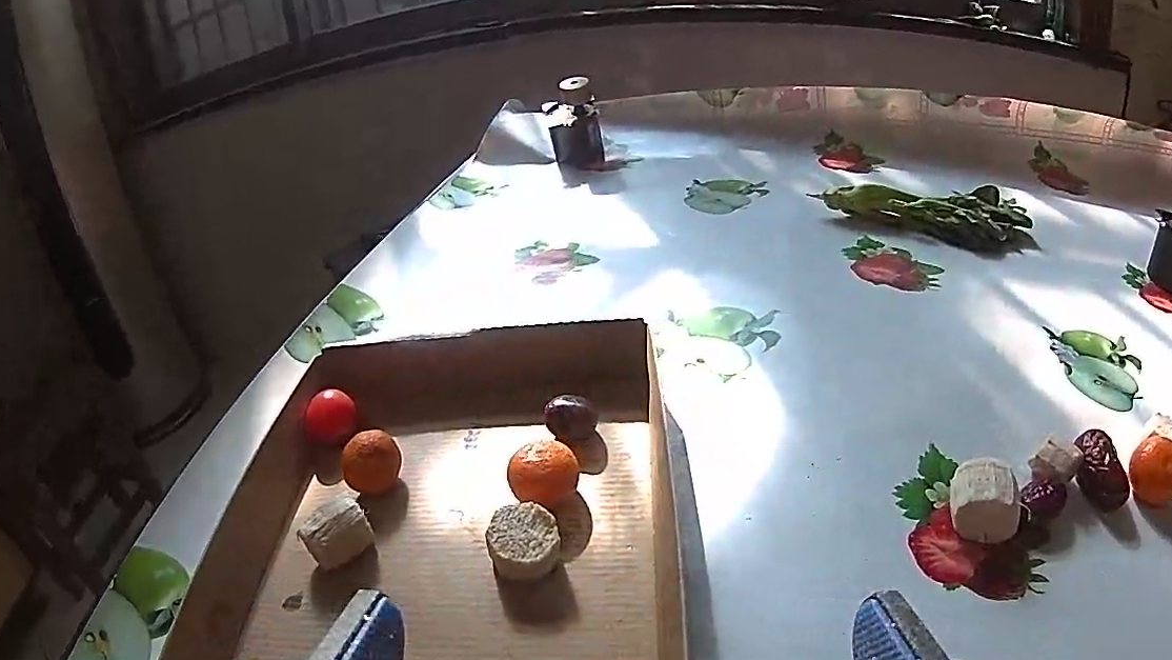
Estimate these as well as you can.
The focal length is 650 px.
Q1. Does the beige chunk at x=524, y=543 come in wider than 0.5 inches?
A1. Yes.

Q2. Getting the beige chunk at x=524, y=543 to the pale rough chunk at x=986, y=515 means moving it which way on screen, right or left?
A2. Right.

